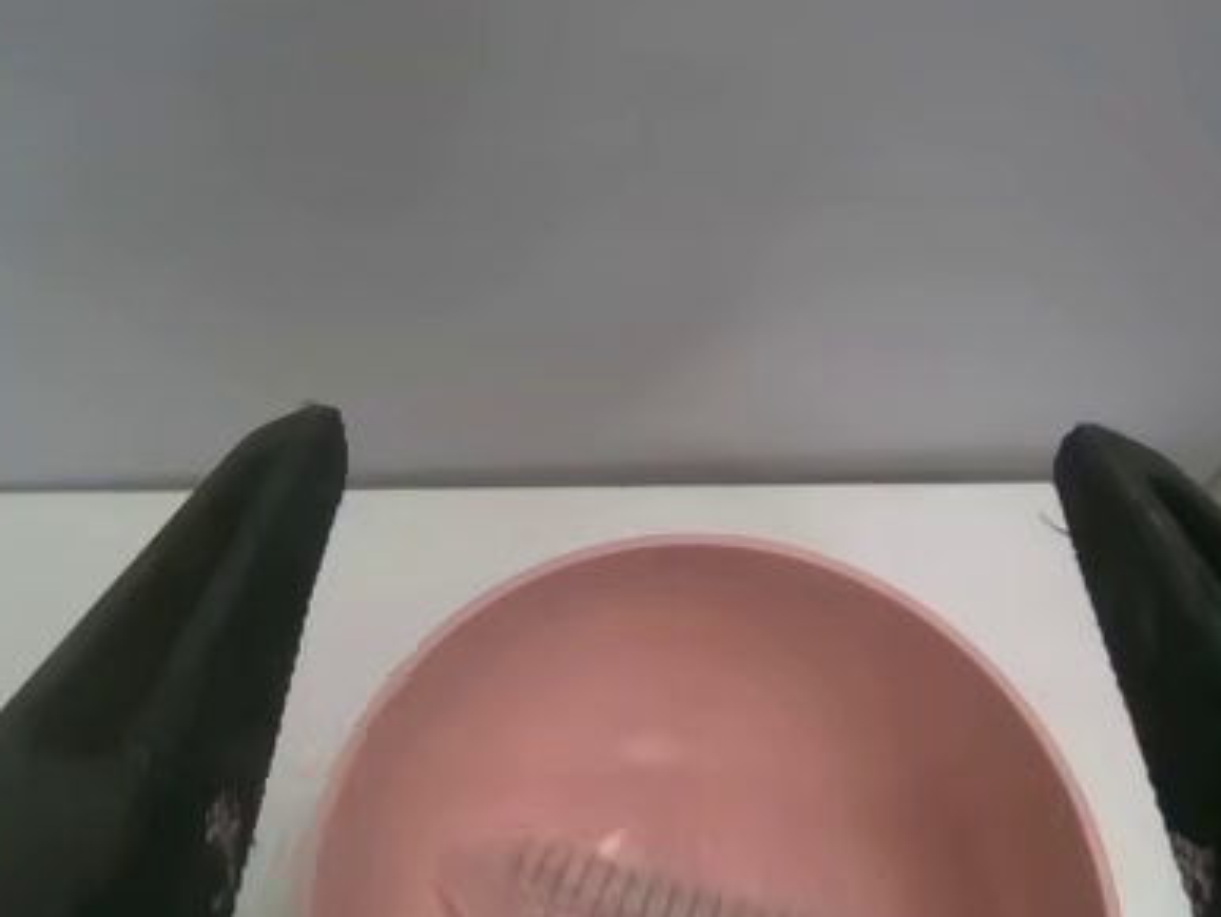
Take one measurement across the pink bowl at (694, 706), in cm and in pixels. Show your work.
Actual size ≈ 14.3 cm
Edge pixels: (336, 777), (1076, 798)
Apparent size = √((1076 - 336)² + (798 - 777)²) = 740 px
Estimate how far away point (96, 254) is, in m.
0.236
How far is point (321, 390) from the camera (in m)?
0.281
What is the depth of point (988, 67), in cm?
20.3
